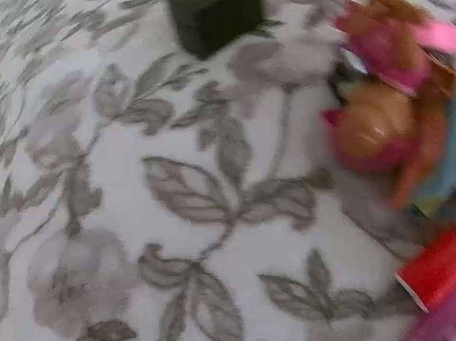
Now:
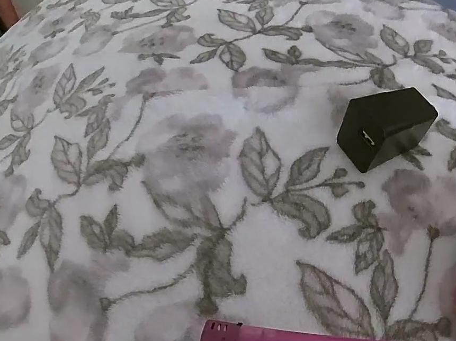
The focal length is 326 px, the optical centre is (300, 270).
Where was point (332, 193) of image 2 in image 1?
[175, 88]
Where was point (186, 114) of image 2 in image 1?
[55, 81]
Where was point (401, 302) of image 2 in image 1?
[257, 163]
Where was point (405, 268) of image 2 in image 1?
[259, 129]
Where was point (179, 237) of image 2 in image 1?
[51, 178]
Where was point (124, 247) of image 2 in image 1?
[16, 205]
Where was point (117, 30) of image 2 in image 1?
[11, 43]
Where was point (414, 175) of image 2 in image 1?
[263, 44]
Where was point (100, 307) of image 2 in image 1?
[4, 263]
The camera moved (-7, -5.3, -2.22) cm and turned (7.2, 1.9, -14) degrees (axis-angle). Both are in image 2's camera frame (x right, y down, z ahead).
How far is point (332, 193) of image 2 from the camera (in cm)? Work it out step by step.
Match in image 1: (175, 88)
Lens distortion: too large to triangulate
Estimated depth ≈ 18.5 cm
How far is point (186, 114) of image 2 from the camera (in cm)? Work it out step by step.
Match in image 1: (55, 81)
Lens distortion: too large to triangulate
Estimated depth ≈ 19.2 cm
